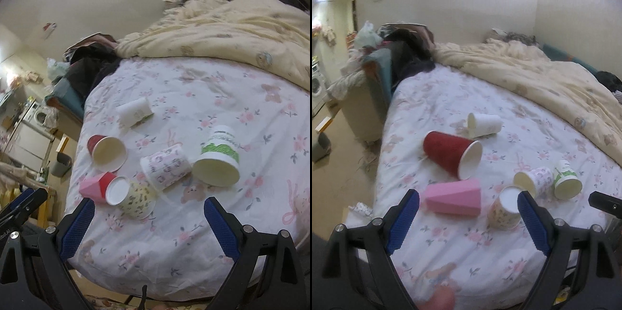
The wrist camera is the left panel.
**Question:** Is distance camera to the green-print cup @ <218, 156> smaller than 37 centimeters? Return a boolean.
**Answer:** true

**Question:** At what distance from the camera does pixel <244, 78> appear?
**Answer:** around 28.4 centimeters

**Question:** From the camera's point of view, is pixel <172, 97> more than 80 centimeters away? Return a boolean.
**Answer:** false

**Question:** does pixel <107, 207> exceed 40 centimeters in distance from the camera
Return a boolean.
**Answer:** false

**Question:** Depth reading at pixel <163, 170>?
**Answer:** around 23.2 centimeters

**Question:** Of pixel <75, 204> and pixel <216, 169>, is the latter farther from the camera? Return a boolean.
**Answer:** false

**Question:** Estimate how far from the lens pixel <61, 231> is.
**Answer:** around 6.5 centimeters

